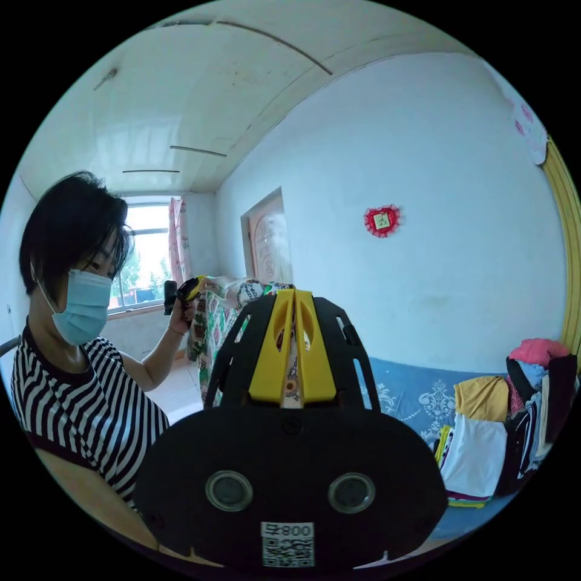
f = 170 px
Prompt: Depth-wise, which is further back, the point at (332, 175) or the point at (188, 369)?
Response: the point at (188, 369)

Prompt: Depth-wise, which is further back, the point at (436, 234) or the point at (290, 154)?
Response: the point at (290, 154)

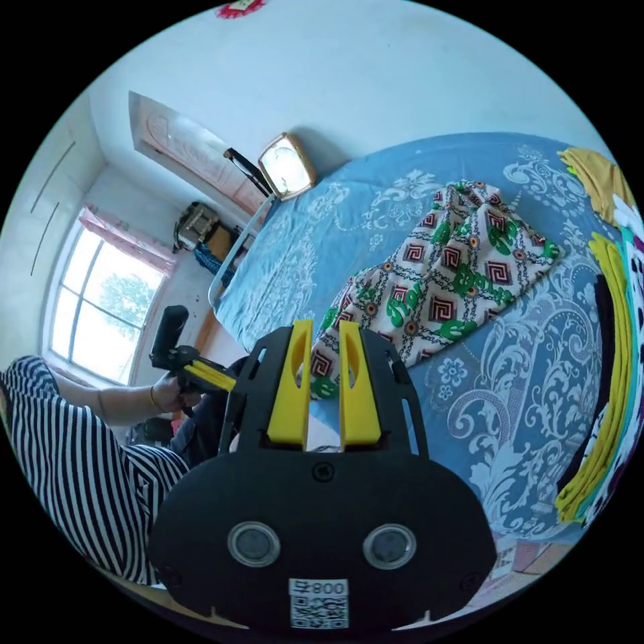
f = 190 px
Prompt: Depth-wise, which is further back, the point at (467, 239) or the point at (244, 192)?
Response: the point at (244, 192)

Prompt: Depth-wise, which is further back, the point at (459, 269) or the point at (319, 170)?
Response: the point at (319, 170)

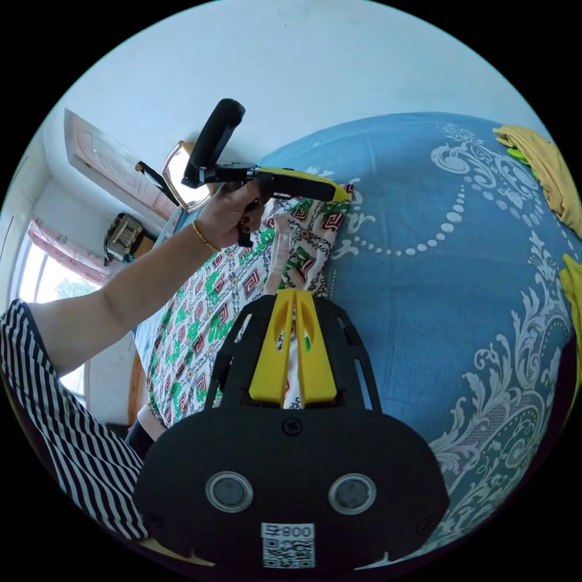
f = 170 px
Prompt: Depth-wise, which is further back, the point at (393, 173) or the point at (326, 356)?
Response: the point at (393, 173)

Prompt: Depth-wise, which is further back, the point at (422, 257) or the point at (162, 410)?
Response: the point at (162, 410)

